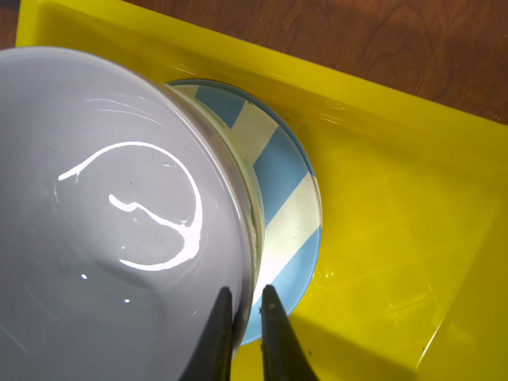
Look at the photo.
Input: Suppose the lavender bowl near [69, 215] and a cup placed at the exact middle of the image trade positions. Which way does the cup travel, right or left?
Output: left
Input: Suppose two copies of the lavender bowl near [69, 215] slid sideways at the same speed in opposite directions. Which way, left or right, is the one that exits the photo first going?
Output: left
